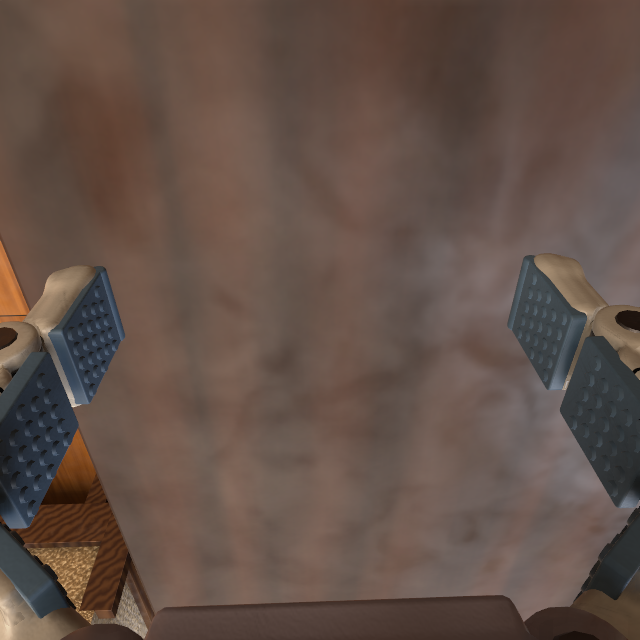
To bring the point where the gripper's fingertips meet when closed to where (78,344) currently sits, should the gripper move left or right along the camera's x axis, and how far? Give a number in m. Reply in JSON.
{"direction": "left", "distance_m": 0.053}

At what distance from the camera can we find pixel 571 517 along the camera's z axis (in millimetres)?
247

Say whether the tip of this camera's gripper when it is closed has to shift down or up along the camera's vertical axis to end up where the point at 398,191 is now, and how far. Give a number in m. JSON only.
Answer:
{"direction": "up", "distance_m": 0.030}

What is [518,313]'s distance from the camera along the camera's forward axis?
13.9 cm

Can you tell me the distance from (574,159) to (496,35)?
1.63 inches

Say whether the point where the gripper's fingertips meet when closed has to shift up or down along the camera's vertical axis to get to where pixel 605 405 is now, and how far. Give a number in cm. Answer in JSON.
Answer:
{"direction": "down", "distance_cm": 2.3}

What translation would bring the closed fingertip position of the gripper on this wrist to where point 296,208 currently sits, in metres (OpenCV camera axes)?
(-0.006, -0.026, 0.011)

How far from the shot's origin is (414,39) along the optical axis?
126 millimetres

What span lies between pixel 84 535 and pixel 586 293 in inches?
61.92

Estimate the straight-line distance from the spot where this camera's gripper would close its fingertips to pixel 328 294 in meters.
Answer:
0.029

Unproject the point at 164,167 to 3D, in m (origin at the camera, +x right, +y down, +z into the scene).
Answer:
(-0.043, -0.042, 0.143)

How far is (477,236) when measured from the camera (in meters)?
0.158

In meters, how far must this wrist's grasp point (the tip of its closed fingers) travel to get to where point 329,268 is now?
0.025

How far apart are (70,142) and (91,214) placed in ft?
0.068

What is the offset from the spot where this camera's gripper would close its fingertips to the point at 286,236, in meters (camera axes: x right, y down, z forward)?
(-0.009, -0.018, 0.016)

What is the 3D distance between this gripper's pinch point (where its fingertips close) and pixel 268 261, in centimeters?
2.8

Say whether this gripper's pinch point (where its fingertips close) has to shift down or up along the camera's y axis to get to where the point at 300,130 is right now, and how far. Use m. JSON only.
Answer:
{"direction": "up", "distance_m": 0.043}

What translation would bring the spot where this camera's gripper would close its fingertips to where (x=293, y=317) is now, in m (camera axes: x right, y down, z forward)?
(-0.008, 0.006, 0.034)

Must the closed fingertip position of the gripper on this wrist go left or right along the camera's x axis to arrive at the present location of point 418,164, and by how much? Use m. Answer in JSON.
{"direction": "right", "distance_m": 0.028}

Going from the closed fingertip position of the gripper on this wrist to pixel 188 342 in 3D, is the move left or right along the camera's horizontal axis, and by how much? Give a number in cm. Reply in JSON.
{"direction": "left", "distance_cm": 4.4}
